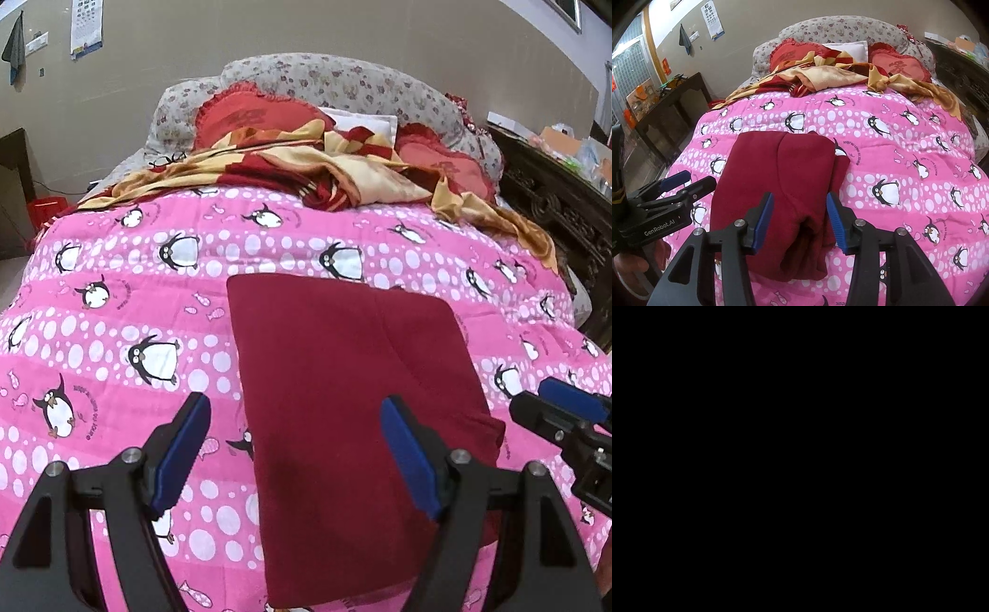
What distance is the point at (759, 167) from the camera at?
A: 42.0 cm B: 23.0 cm
Answer: B
Can you estimate how far the point at (702, 245) is from the point at (780, 49)?
A: 162.0 cm B: 38.5 cm C: 62.1 cm D: 100.3 cm
Answer: D
Which is closer: the point at (756, 77), the point at (793, 273)?
A: the point at (793, 273) B: the point at (756, 77)
Answer: A
Of the point at (819, 127) and the point at (780, 49), which lies nearer to the camera?
A: the point at (819, 127) B: the point at (780, 49)
Answer: A
I'd like to know the distance between the point at (819, 127) and the point at (759, 167).
A: 15.7 cm B: 34.5 cm
Answer: A
Depth estimate for the point at (702, 245), please.
A: 12.7 cm B: 8.0 cm C: 3.2 cm D: 5.1 cm
Answer: D
how far away is the point at (906, 133) from the camera in this shot
A: 26.3 cm B: 15.2 cm
Answer: A
